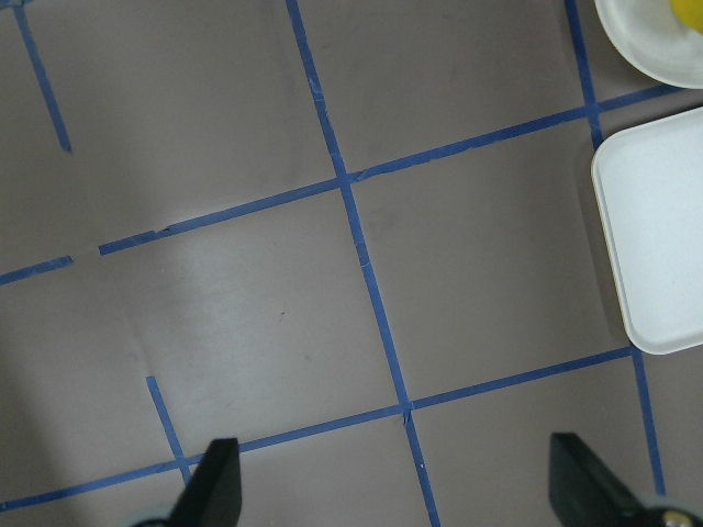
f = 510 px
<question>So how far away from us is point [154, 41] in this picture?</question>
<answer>approx. 46 centimeters</answer>
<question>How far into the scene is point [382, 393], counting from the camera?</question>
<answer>approx. 52 centimeters</answer>
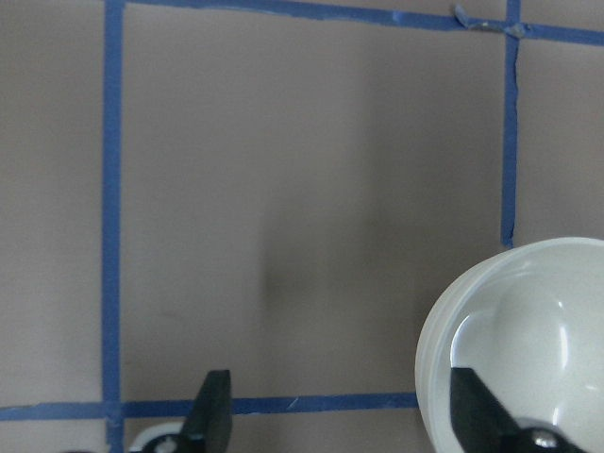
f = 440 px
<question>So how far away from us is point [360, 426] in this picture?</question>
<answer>approx. 27 centimeters</answer>
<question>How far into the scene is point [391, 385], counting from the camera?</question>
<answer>approx. 28 centimeters</answer>
